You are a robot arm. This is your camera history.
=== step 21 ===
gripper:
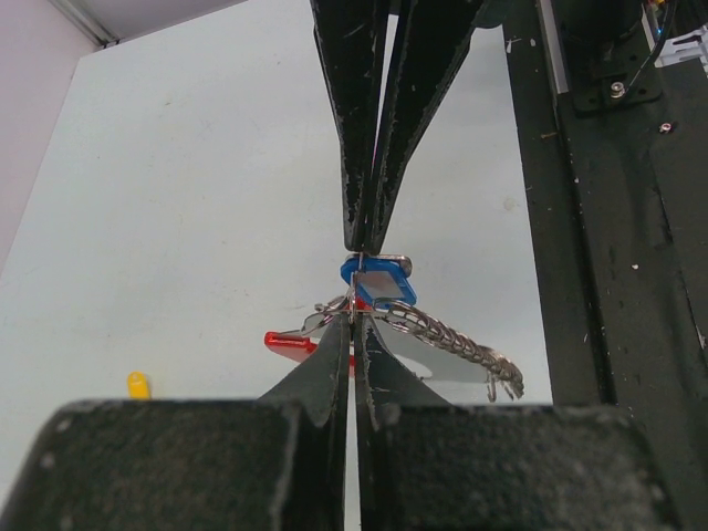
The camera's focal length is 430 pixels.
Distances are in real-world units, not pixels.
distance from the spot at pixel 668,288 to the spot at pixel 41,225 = 75.9 centimeters
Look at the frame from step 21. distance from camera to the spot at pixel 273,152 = 52.2 centimeters
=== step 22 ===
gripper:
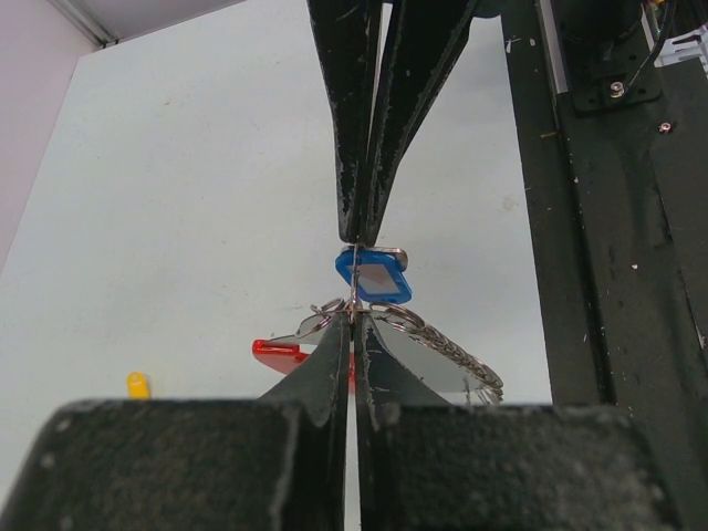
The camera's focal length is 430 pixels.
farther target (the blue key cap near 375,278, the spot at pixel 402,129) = the blue key cap near 375,278
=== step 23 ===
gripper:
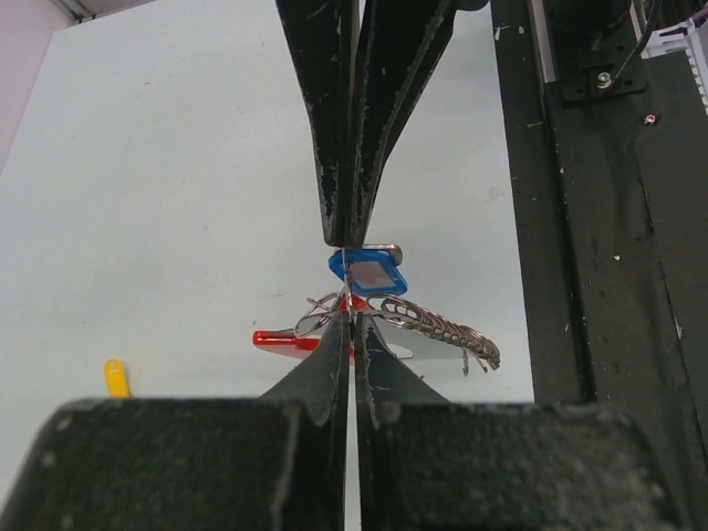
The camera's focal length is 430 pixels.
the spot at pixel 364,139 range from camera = 11.0 centimeters
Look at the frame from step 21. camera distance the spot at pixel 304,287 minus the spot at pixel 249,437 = 40.5 centimeters
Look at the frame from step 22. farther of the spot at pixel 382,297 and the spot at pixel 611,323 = the spot at pixel 611,323
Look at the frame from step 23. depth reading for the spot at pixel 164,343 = 44.5 centimeters
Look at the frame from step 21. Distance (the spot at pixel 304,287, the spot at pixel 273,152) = 18.7 centimeters
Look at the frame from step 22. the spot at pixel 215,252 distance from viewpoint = 49.4 centimeters
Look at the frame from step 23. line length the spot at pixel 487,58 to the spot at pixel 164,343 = 45.2 centimeters
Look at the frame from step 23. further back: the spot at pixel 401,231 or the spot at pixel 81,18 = the spot at pixel 81,18
